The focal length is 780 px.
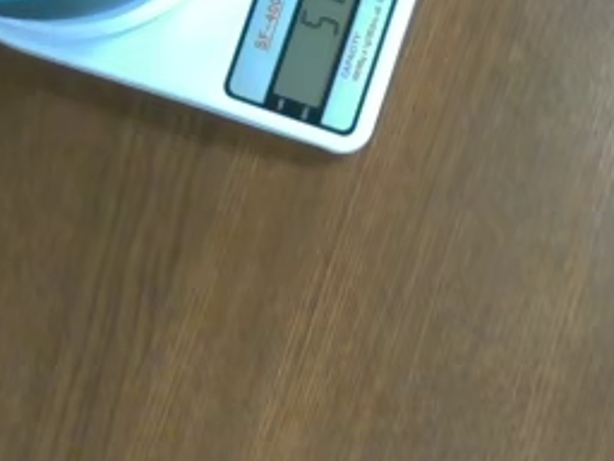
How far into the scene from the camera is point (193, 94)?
32.5 centimetres

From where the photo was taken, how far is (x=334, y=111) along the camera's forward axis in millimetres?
323

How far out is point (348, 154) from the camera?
0.337 meters

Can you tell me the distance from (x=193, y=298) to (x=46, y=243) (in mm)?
68

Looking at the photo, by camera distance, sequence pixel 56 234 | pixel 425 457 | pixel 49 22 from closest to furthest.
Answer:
1. pixel 49 22
2. pixel 425 457
3. pixel 56 234

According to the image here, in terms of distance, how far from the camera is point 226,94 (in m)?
0.324

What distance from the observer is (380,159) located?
1.103 feet

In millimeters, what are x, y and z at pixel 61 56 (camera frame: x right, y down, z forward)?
(-100, -71, 331)

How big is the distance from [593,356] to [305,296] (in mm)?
124

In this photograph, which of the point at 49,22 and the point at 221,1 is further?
the point at 221,1

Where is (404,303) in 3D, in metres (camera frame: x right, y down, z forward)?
(0.042, 0.031, 0.328)

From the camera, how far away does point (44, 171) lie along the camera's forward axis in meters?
0.349

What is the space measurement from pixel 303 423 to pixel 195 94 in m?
0.143

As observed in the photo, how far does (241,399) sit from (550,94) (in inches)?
7.33

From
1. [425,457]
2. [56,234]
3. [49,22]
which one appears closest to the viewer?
[49,22]

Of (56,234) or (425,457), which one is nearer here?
(425,457)

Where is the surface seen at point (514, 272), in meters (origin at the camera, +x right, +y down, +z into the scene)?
(0.088, 0.018, 0.326)

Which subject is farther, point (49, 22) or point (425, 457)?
point (425, 457)

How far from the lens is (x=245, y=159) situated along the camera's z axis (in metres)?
0.341

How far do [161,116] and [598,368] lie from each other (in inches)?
8.51

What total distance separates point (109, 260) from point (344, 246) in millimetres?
101

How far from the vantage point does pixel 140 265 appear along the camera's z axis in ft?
1.116

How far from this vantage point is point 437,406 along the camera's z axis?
0.322 m
